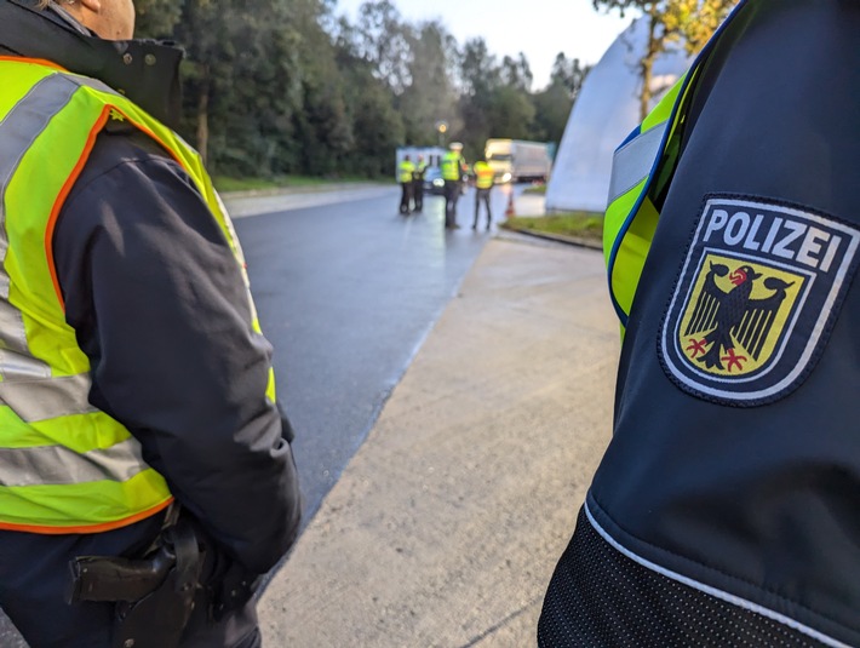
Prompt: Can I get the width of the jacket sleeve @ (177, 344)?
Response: ~8.2 inches

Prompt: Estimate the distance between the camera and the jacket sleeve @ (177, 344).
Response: ~44.3 inches

